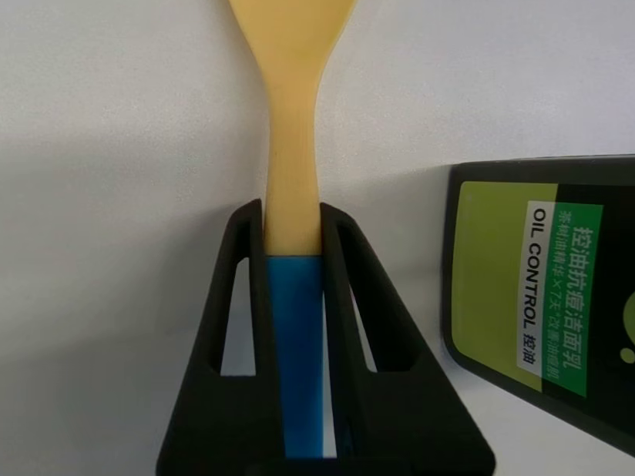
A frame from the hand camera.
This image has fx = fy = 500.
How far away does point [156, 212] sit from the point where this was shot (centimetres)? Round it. 12 centimetres
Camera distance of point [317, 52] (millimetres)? 117 millimetres
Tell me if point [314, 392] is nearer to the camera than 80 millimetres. No
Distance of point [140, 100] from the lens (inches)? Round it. 5 inches
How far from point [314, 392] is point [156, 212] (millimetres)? 59 millimetres
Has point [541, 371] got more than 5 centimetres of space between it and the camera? Yes
